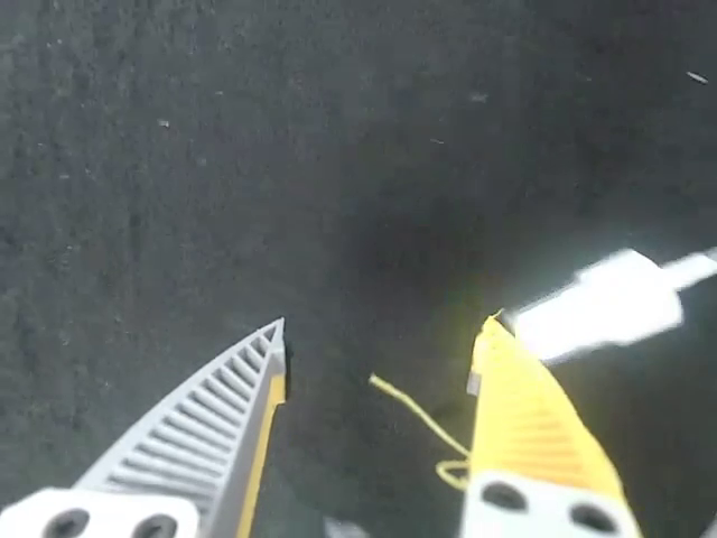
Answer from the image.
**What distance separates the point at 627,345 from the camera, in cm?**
Its depth is about 15.6 cm.

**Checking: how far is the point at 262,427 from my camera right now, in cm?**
Maybe 9.8 cm.

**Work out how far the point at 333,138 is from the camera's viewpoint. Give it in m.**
Roughly 0.148 m from the viewpoint.

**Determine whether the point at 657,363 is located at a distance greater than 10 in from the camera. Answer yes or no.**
no

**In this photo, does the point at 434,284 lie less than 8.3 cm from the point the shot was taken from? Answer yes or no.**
no

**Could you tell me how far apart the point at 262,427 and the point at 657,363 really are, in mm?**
126 mm

